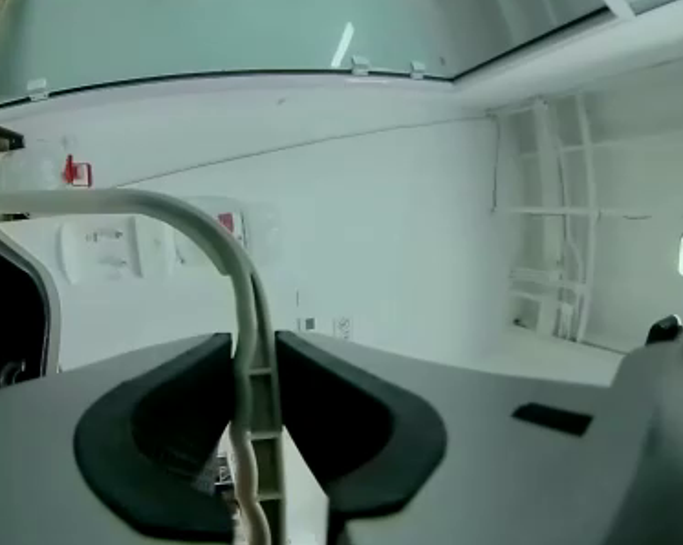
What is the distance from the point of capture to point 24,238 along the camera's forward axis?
0.570 metres

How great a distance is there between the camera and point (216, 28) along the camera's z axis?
2.391 ft

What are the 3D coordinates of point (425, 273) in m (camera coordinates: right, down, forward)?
(0.515, 0.013, 1.765)

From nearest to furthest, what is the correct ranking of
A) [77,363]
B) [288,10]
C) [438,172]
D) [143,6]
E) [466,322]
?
[143,6], [288,10], [77,363], [438,172], [466,322]

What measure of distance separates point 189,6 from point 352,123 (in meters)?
0.965

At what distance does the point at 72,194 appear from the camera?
0.266 feet

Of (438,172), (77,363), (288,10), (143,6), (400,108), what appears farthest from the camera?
(438,172)

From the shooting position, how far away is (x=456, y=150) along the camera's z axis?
1708 millimetres

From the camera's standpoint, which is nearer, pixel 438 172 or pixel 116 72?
pixel 116 72

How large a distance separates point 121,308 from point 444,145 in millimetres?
2012

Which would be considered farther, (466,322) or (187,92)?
(466,322)

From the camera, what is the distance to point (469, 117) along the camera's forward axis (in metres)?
1.720

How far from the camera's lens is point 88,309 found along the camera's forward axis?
0.939 metres

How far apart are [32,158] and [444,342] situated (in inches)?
97.01

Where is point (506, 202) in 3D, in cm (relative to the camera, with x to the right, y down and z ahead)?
(128.1, -47.5, 205.4)

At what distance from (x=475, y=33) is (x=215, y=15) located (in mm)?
1654

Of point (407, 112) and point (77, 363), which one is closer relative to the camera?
point (77, 363)

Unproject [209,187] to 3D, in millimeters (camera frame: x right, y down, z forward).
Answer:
(-569, -365, 1070)

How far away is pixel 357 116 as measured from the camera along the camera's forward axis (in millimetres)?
1327

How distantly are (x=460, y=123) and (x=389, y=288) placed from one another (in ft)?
3.839

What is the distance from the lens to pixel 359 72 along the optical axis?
1019 millimetres

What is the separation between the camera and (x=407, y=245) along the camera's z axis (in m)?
1.649

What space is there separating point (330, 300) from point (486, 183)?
1383 millimetres
